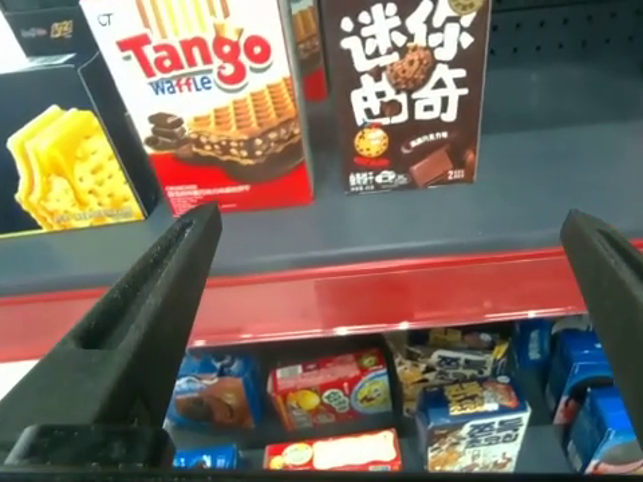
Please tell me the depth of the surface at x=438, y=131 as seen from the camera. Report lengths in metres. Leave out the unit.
0.269
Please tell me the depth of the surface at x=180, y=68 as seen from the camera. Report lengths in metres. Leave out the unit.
0.241
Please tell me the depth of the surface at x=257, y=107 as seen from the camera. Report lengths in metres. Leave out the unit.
0.254
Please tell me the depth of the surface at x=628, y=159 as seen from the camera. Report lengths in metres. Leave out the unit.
0.294
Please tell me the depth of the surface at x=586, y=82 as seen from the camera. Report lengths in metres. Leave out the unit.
0.400
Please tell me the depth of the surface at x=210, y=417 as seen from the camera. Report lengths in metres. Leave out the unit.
0.608
